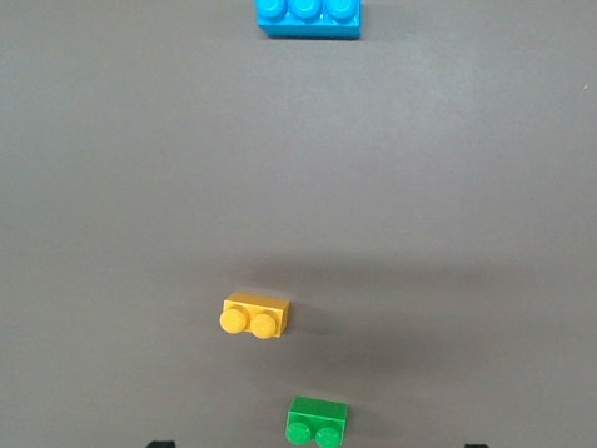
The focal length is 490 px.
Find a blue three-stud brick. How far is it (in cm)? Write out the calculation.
Location: (306, 11)
Endpoints: (257, 11), (359, 11)
Apparent span = 359 - 257 = 102 px
Actual span ~ 9.1 cm
Depth = focal length * actual span / apparent span = 490 * 9.1 / 102 = 43.7 cm
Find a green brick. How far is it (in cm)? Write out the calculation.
Location: (317, 421)
Endpoints: (288, 418), (345, 428)
Apparent span = sqrt((345 - 288)**2 + (428 - 418)**2) = 58 px
Actual span ~ 6.2 cm
Depth = focal length * actual span / apparent span = 490 * 6.2 / 58 = 52.4 cm
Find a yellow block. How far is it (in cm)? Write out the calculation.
Location: (255, 314)
Endpoints: (223, 310), (286, 321)
Apparent span = sqrt((286 - 223)**2 + (321 - 310)**2) = 64 px
Actual span ~ 6.4 cm
Depth = focal length * actual span / apparent span = 490 * 6.4 / 64 = 49.0 cm
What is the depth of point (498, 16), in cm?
46.5
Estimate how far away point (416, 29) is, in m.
0.471
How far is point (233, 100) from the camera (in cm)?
49.3
